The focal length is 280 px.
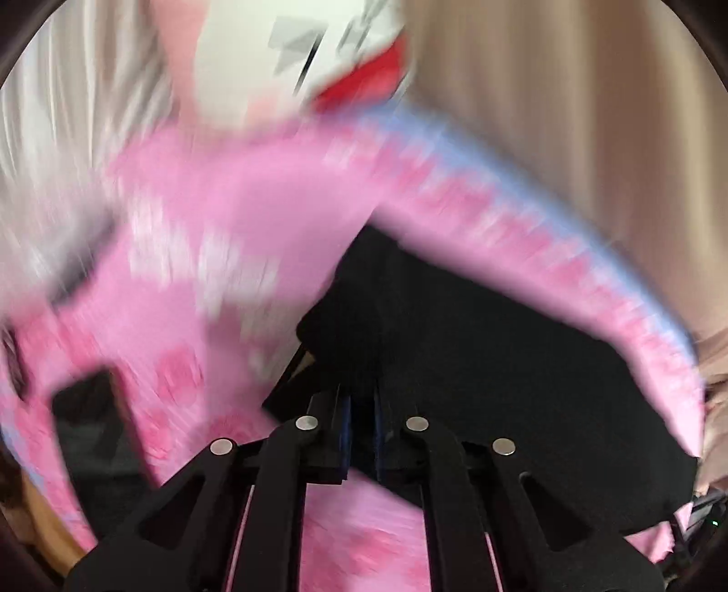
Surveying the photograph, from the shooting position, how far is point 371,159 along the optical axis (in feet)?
1.095

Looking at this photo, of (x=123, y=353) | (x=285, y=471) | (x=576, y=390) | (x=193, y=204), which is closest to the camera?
(x=285, y=471)

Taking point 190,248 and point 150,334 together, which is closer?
point 150,334

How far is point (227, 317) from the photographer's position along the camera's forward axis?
0.179 meters

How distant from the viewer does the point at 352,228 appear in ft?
0.829

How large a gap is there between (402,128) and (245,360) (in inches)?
16.99

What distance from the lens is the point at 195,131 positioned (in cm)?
27.3

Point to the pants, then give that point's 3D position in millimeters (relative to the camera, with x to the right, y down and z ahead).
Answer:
(455, 342), at (63, 30, 180)

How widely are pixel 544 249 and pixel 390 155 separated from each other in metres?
0.253

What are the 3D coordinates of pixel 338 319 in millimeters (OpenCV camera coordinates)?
(-14, 14, 170)

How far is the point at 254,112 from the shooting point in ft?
0.893

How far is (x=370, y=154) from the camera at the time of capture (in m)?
0.339

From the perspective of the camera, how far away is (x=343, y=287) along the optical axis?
0.186m

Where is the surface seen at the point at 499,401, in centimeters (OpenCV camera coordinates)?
(9.3, 7.0, 16.4)

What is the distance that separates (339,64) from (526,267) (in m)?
0.354

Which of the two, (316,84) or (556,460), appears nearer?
(556,460)

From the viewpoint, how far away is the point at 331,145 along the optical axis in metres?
0.332

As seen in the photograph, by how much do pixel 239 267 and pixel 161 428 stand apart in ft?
0.435
